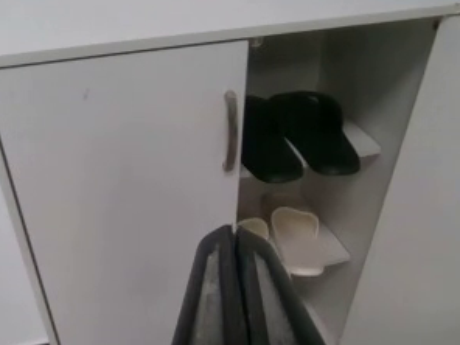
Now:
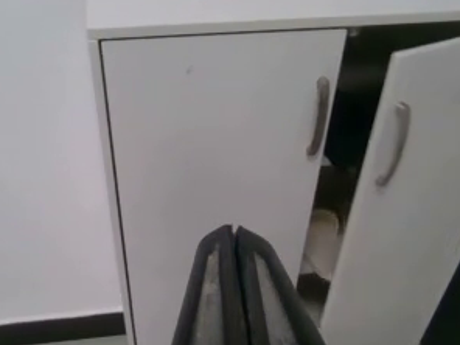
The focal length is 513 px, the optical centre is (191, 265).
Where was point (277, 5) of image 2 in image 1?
[172, 19]
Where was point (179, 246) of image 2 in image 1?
[101, 276]
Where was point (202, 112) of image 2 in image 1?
[106, 137]
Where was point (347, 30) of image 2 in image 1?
[248, 41]
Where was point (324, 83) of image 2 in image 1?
[231, 96]
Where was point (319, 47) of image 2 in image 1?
[220, 60]
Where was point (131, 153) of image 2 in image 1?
[33, 186]
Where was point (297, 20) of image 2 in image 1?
[194, 34]
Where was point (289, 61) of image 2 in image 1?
[191, 76]
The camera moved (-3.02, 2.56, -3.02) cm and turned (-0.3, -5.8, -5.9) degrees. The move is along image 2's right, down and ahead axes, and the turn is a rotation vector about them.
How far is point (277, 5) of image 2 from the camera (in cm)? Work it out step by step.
Same point in image 1: (172, 19)
Lens distortion: small
With the camera's turn undone = (172, 19) rotated by (0.3, 5.8, 5.9) degrees = (250, 17)
Disparity in x = 250 - 277 = -27 px
Pixels from centre = 250 - 191 = 59 px
Depth = (focal length × move right - pixels from centre × move ahead) / disparity = (513 × (-3.02) - 59 × (-3.02)) / (-27) = (-1549.26 - (-178.18)) / (-27) = -1371.08 / (-27) = 50.8 cm
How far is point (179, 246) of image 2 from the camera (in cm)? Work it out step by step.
Same point in image 1: (101, 276)
Lens distortion: small
With the camera's turn undone = (101, 276) rotated by (0.3, 5.8, 5.9) degrees = (153, 267)
Disparity in x = 153 - 179 = -26 px
Pixels from centre = 153 - 191 = -38 px
Depth = (focal length × move right - pixels from centre × move ahead) / disparity = (513 × (-3.02) - (-38) × (-3.02)) / (-26) = (-1549.26 - 114.76) / (-26) = -1664.02 / (-26) = 64.0 cm
